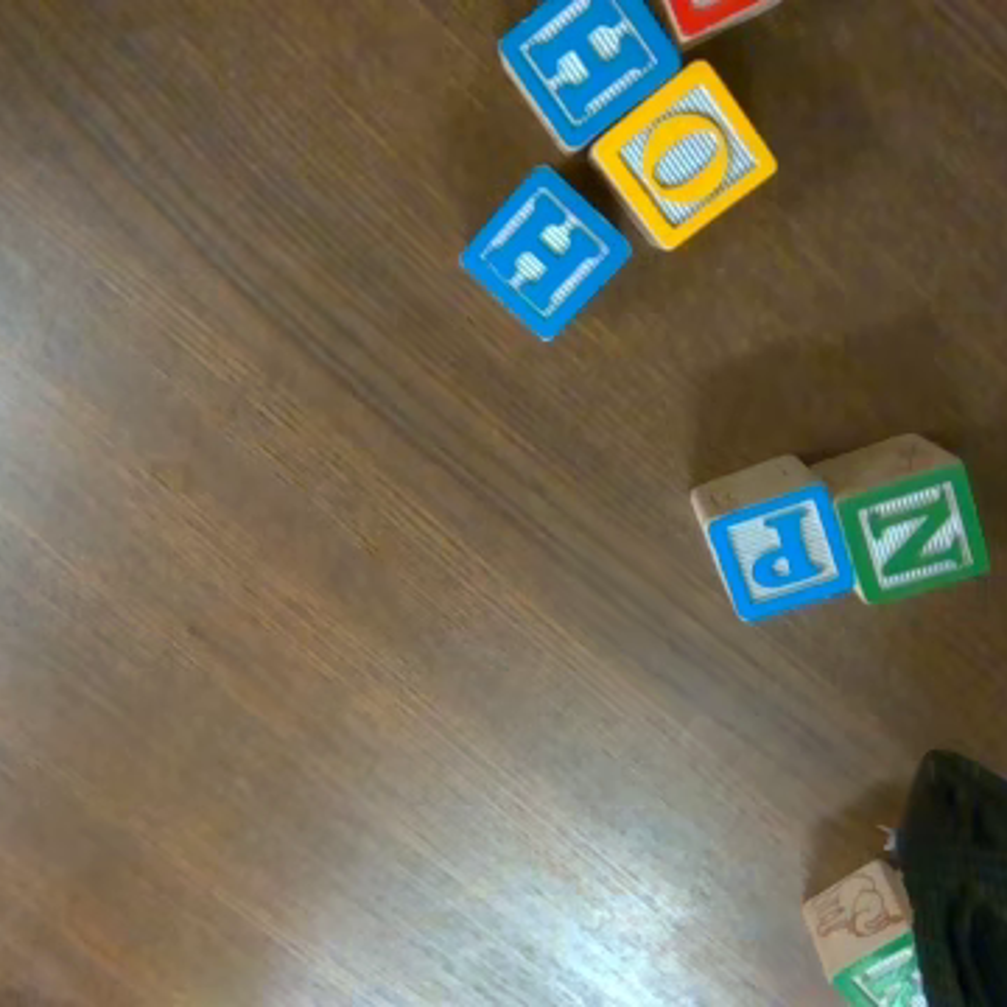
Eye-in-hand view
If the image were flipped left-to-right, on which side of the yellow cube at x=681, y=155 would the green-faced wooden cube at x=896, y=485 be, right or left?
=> Left
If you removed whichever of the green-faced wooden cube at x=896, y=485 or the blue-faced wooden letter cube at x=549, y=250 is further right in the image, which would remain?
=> The blue-faced wooden letter cube
